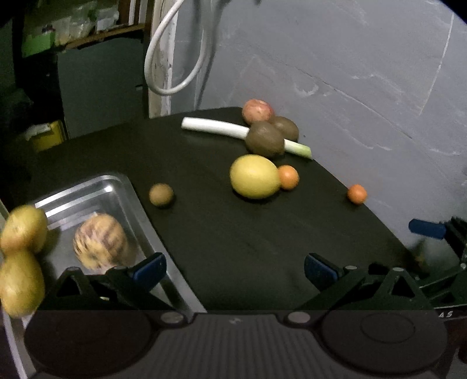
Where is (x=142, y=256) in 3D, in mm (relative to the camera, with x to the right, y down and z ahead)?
(-96, 55, 200)

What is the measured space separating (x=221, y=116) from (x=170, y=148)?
169mm

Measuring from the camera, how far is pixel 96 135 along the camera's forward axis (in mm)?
328

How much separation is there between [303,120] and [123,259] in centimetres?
37.6

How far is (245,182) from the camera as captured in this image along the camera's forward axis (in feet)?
0.826

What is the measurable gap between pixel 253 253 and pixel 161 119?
32.5cm

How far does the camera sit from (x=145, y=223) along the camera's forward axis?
21.1 centimetres

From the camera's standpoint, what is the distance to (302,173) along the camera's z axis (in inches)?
13.72

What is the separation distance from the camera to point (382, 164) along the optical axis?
284mm

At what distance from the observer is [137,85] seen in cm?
85.3

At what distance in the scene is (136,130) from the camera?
1.169 ft

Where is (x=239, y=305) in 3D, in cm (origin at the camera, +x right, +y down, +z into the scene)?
(0.2, 9.6, 18.7)

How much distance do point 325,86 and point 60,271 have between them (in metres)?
0.462

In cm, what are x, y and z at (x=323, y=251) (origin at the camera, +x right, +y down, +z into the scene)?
(10.5, 6.1, 24.5)

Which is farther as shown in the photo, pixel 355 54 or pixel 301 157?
pixel 301 157

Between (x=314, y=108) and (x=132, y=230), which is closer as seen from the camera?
(x=132, y=230)

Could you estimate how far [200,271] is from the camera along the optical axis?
8.06 inches

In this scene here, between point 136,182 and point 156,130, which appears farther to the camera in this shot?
point 156,130

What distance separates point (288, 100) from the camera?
1.284 ft

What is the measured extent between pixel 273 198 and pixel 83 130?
0.999 meters

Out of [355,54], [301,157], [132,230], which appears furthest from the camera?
[301,157]

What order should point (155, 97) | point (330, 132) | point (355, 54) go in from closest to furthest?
1. point (355, 54)
2. point (330, 132)
3. point (155, 97)

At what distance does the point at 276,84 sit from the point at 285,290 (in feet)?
1.275
